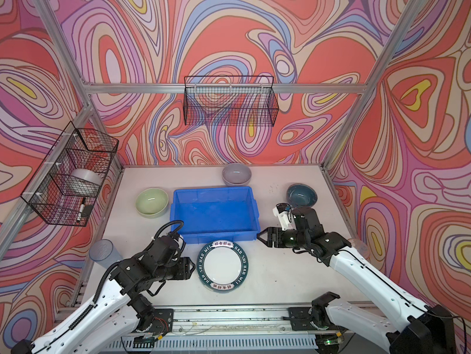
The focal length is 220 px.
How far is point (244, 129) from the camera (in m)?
1.118
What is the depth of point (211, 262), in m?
0.853
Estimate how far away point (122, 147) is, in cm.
117.6
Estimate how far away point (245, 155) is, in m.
1.241
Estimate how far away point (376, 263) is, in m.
0.901
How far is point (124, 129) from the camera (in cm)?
109.2
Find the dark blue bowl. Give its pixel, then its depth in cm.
(297, 193), 107.5 cm
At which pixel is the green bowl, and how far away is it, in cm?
(150, 202), 105.3 cm
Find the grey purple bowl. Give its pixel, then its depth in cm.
(237, 174), 115.8 cm
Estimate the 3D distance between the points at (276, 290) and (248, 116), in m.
0.783
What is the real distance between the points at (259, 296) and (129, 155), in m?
0.969
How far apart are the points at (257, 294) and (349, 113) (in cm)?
93.3
